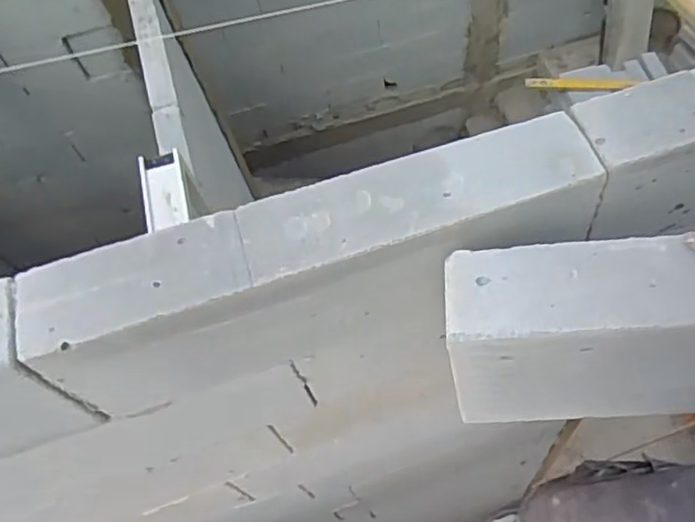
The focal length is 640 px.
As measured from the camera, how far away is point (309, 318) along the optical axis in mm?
728

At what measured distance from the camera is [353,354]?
0.87 meters

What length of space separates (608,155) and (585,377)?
0.23 meters

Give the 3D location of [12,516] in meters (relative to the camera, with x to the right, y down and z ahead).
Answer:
(-0.465, 0.360, 0.986)

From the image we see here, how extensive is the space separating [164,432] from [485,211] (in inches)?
20.61

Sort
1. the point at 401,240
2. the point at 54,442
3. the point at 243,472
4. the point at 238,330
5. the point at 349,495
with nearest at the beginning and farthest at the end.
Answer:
the point at 401,240
the point at 238,330
the point at 54,442
the point at 243,472
the point at 349,495

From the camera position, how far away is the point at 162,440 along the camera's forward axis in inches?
35.30

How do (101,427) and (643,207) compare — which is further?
(101,427)

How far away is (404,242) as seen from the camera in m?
0.64

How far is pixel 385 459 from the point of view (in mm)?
1414

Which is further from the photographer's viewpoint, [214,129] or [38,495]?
[214,129]

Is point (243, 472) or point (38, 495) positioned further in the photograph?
point (243, 472)

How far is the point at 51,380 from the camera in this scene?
680 mm

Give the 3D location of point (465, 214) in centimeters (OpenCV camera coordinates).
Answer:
(12.2, -4.8, 64.0)

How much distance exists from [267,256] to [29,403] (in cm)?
29.2

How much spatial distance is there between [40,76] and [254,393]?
7.297ft

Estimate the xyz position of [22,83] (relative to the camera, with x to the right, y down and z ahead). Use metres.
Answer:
(-1.233, -0.687, 2.641)

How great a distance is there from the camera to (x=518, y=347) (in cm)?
56.1

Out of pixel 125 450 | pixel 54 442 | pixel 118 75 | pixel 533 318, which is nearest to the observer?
pixel 533 318

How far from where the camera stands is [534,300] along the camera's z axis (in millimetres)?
561

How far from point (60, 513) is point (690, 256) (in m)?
0.97

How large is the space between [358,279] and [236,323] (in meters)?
0.14

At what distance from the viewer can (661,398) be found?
0.63 metres
